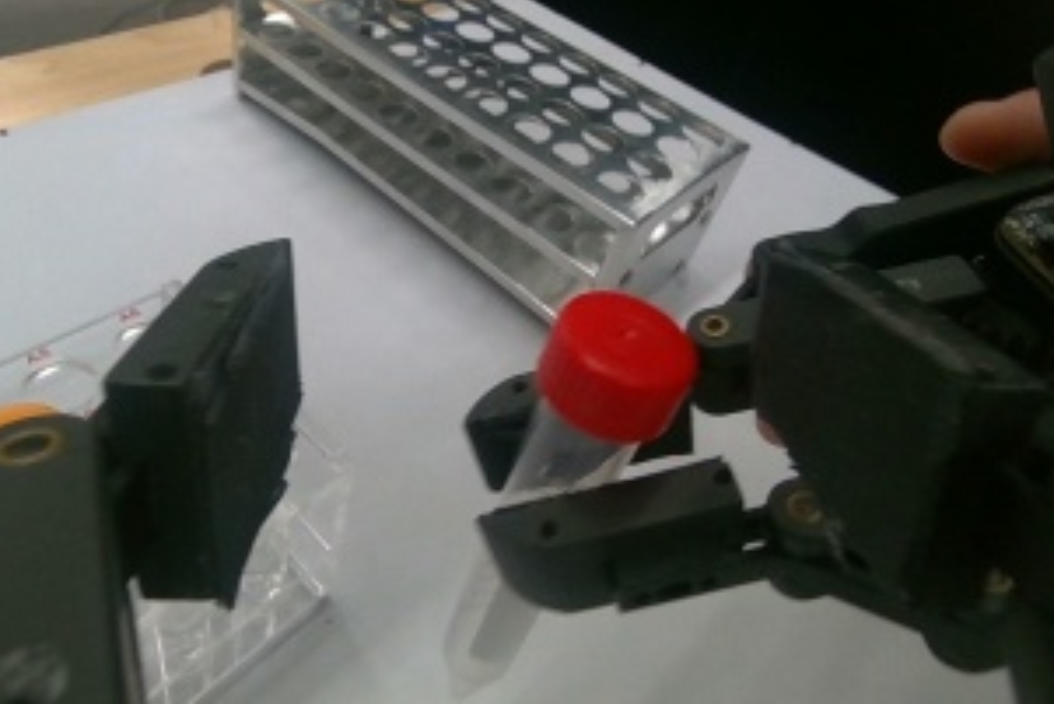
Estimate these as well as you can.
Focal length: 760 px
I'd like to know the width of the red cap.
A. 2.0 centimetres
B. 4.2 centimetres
A. 2.0 centimetres

